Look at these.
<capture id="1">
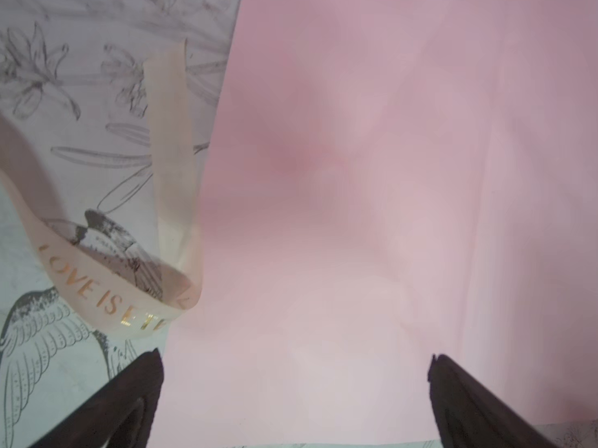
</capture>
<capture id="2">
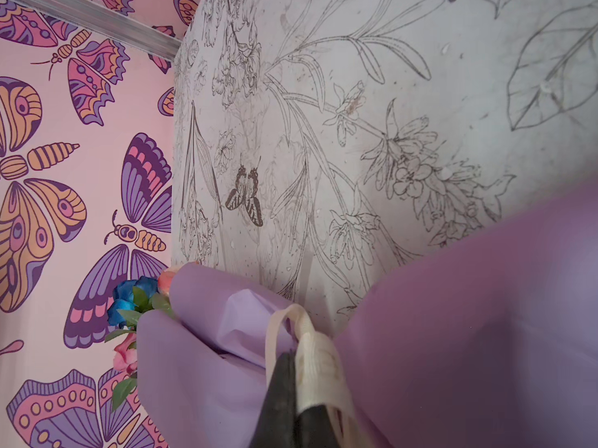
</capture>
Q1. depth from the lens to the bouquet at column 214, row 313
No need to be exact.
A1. About 20 centimetres

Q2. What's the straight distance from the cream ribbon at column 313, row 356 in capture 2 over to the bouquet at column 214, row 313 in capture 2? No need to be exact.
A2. About 13 centimetres

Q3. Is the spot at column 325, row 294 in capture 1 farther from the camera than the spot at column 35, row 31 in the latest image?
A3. Nope

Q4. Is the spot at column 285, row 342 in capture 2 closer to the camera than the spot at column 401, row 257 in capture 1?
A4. Yep

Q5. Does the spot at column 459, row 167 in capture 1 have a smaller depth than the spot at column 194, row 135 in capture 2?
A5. Yep

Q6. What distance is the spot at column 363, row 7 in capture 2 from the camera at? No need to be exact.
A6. About 18 centimetres

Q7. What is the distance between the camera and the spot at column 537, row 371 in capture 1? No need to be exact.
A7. About 31 centimetres

